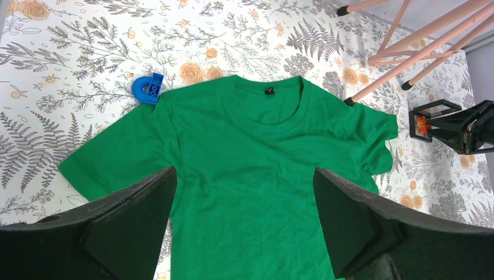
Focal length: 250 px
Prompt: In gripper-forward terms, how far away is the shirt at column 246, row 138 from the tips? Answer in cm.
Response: About 19.5 cm.

